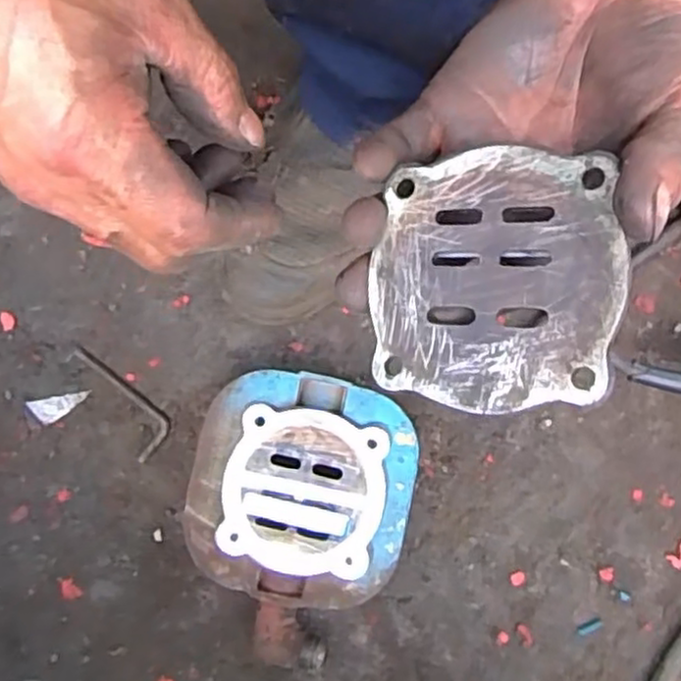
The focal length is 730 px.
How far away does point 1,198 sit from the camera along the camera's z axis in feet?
1.58

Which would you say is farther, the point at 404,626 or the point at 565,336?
the point at 404,626

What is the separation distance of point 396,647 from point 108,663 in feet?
0.55

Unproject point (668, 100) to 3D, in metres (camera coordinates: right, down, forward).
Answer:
(0.105, -0.077, 0.233)

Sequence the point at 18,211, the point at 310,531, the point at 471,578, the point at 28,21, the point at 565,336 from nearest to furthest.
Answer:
the point at 28,21 → the point at 565,336 → the point at 310,531 → the point at 471,578 → the point at 18,211

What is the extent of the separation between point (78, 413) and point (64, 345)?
0.04 m

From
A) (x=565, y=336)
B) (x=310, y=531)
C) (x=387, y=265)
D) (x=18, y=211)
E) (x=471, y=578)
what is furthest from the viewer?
(x=18, y=211)

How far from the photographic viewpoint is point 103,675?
16.42 inches

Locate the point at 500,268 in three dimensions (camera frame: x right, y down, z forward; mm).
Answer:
(52, -23, 236)

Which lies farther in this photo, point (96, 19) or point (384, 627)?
point (384, 627)

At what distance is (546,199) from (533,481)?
0.25m

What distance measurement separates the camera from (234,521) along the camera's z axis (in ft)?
1.28

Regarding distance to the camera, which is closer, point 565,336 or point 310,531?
point 565,336

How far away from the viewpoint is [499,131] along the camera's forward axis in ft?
0.90

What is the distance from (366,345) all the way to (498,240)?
23.0 centimetres

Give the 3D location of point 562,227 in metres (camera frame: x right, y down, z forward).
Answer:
(0.070, -0.036, 0.228)

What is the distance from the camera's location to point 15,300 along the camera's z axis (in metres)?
0.47

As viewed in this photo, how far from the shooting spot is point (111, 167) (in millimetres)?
209

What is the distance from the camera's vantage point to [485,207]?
239 mm

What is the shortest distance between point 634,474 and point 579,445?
1.50 inches

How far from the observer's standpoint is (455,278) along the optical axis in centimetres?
24.1

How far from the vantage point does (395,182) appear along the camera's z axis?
253 millimetres

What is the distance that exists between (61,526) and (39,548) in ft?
0.06
